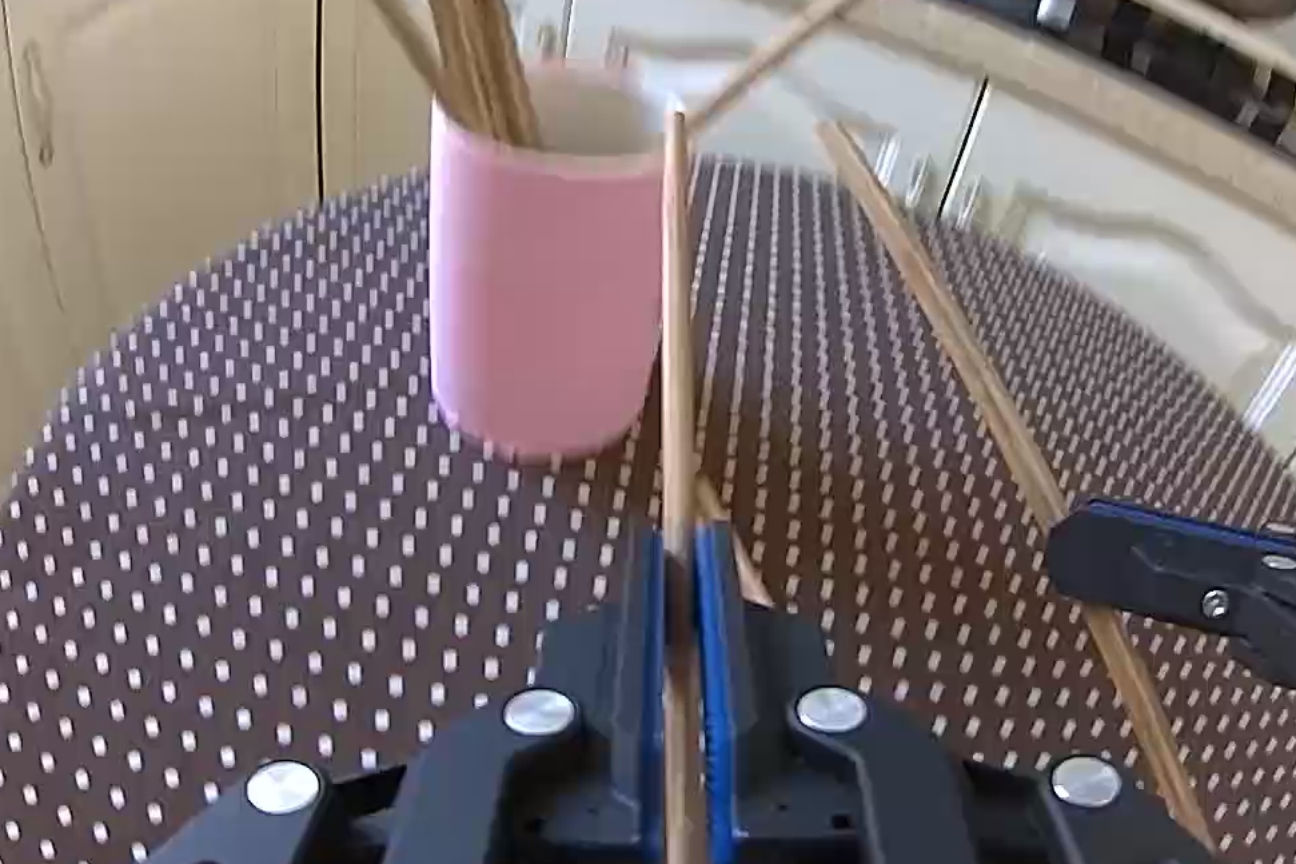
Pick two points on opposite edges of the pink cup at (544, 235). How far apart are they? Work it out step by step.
True size ≈ 13.3 cm
Edges: (540, 456), (548, 65)
Size in the image = √((548 - 540)² + (456 - 65)²) = 391 px
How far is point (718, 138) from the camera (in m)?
0.76
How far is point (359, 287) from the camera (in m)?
0.33
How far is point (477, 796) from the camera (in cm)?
6.7
